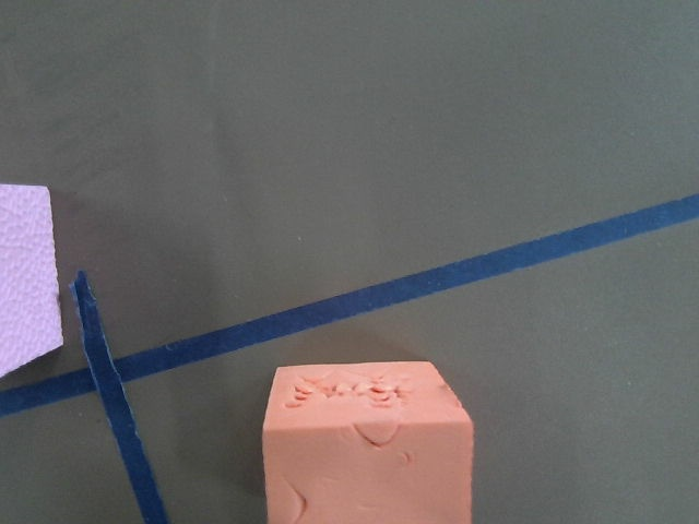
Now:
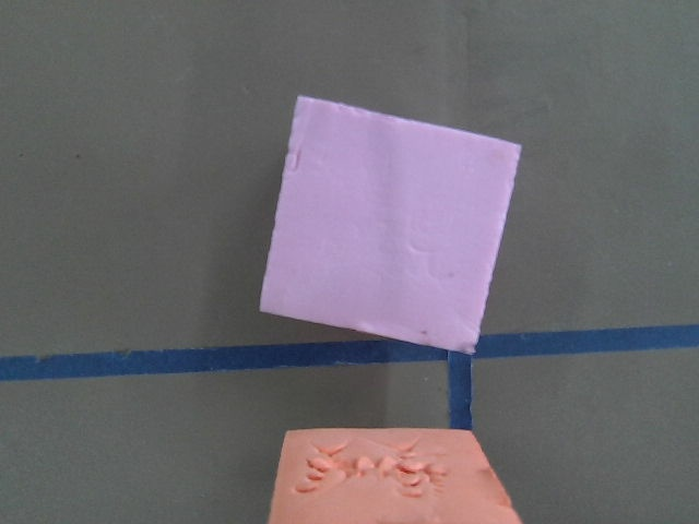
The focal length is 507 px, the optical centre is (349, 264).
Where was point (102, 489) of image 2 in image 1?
out of view
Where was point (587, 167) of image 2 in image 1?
[181, 162]
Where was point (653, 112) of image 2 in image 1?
[233, 90]
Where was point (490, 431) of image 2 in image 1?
[167, 450]
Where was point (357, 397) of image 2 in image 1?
[18, 448]
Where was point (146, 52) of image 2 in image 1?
out of view
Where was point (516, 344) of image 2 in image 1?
[165, 357]
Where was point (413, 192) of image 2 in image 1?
out of view
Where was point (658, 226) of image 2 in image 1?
[275, 203]
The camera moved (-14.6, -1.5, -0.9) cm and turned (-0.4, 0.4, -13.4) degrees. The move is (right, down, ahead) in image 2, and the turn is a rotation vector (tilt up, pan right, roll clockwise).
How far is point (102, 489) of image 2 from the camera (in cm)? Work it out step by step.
Match in image 1: out of view, so can't triangulate
Depth ≈ 20.3 cm
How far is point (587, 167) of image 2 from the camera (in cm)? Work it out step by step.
Match in image 1: (181, 162)
Lens distortion: small
With the camera's turn undone = (181, 162) rotated by (0.4, -0.4, 13.4) degrees = (206, 121)
Shift in x = 206 - 587 = -381 px
Pixels from centre = 206 - 349 = -143 px
Depth = (focal length × move right - pixels from centre × move ahead) / shift = (507 × (-14.6) - (-143) × (-0.9)) / (-381) = (-7402.2 - 128.7) / (-381) = -7530.9 / (-381) = 19.8 cm
